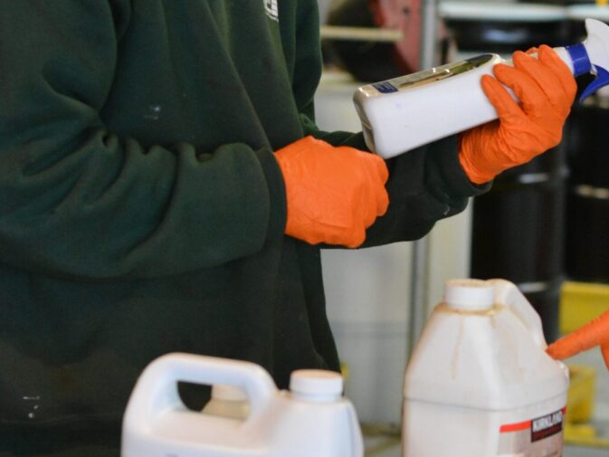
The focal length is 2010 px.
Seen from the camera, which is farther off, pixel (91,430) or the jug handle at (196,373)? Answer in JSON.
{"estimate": "pixel (91,430)"}
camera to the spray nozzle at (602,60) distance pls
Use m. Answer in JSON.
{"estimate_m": 1.87}
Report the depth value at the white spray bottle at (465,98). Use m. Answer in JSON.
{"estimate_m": 1.86}
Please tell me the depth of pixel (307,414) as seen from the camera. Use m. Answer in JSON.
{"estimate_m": 1.52}
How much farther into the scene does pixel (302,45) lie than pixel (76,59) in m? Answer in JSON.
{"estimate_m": 0.35}
